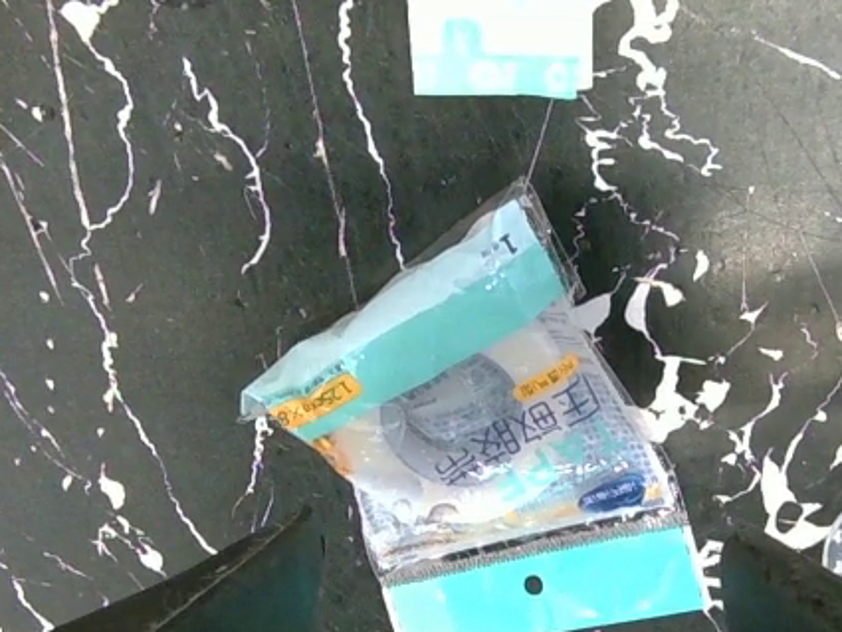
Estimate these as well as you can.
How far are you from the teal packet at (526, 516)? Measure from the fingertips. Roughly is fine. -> About 0.02 meters straight-line.
